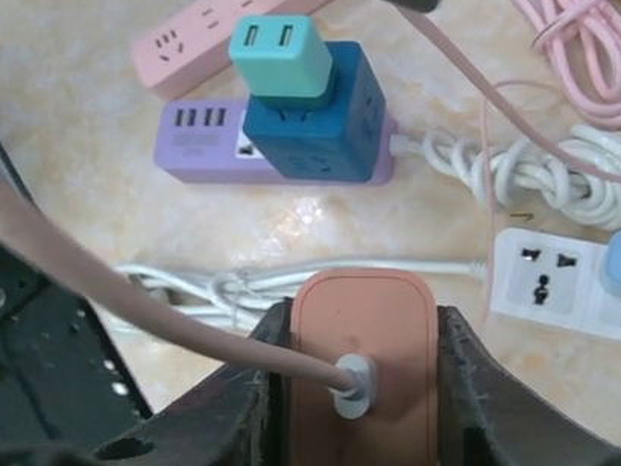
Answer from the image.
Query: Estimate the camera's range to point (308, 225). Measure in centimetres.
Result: 43.6 centimetres
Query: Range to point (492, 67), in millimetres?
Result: 416 millimetres
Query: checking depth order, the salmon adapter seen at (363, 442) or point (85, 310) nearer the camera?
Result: the salmon adapter seen at (363, 442)
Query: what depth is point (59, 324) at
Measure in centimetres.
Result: 48.1 centimetres
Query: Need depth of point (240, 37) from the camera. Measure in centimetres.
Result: 31.9 centimetres
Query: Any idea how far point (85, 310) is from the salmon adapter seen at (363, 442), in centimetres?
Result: 39.8 centimetres
